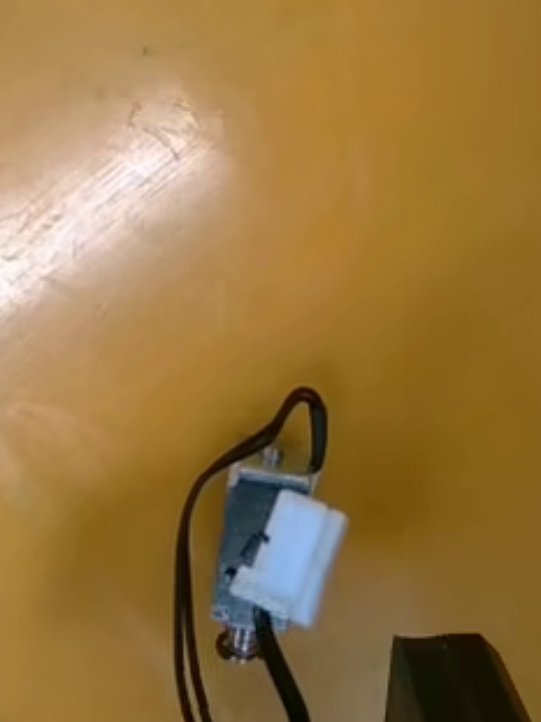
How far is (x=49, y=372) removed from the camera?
122mm

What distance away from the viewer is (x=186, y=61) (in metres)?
0.110

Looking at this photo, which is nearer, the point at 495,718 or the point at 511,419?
the point at 495,718

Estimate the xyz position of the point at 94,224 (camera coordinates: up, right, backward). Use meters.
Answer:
(0.018, -0.023, -0.116)

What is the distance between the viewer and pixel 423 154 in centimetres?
11.3

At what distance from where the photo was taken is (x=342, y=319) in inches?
4.70

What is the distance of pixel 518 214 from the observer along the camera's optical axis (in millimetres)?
115

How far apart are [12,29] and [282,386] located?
0.190 ft

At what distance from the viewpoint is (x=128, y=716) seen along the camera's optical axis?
13.6 cm

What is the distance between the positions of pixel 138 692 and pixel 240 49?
90 mm

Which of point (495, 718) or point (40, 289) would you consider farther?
point (40, 289)

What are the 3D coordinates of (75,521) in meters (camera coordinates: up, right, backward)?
(-0.022, -0.027, -0.128)

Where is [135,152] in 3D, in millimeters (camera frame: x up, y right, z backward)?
(27, -17, -114)

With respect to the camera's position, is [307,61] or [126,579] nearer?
[307,61]

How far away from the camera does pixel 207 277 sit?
118 millimetres

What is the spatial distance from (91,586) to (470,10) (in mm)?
91

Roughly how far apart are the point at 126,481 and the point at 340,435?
30 mm

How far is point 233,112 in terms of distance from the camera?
11.2 centimetres

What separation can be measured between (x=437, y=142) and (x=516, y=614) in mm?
64

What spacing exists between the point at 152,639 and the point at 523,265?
0.236ft

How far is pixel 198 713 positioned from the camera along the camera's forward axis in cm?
13.6
